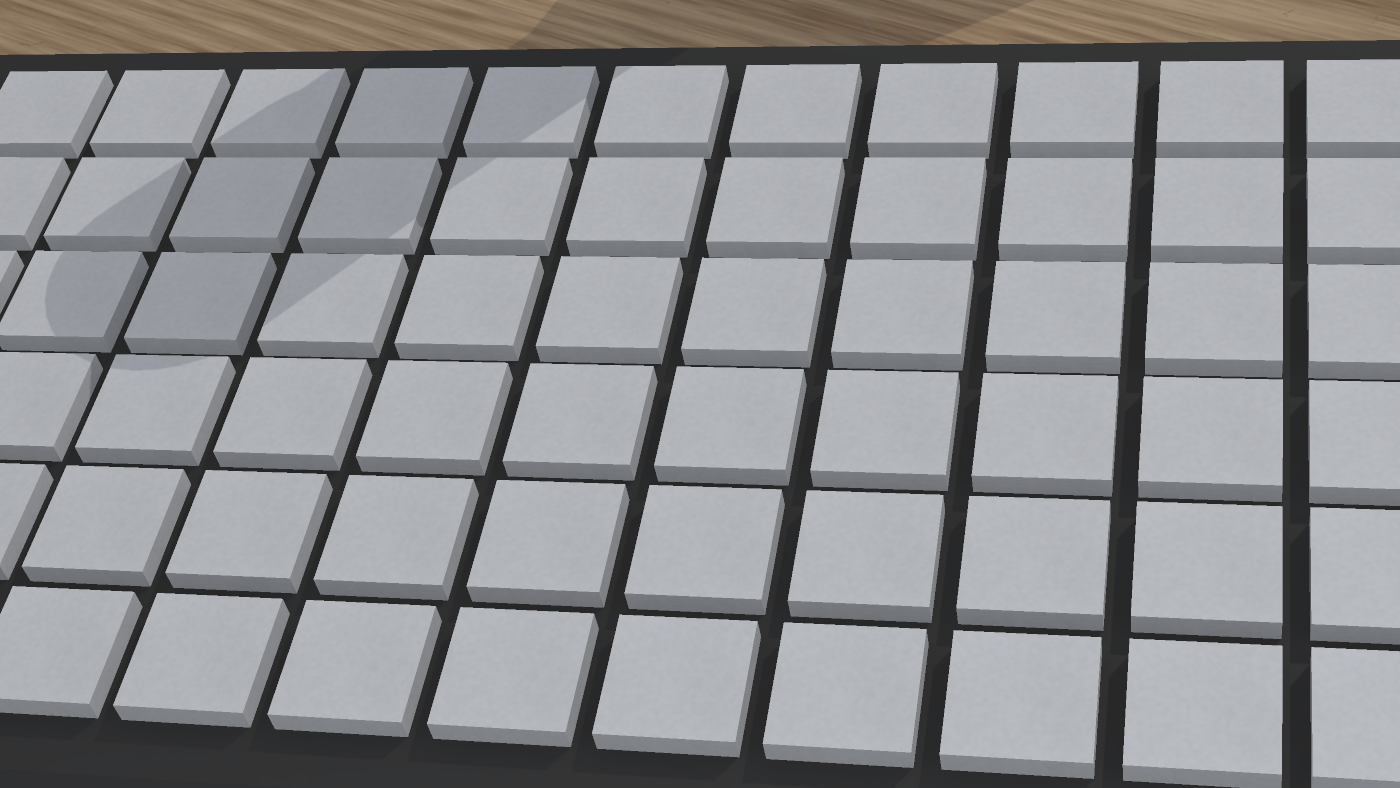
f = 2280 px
How far from the camera would you say the spot at pixel <210, 578> is? Round it.
11in

How far is the spot at pixel <1338, 680> from where the picture was taken? Round it.
9in

Which of these is closer to the viewer: the spot at pixel <645, 344> or the spot at pixel <905, 696>?
The spot at pixel <905, 696>

From this vantage point, how far off is the spot at pixel <1176, 469>? Round it.
10in

Camera-to-spot at pixel <286, 592> range? Round it.
11in

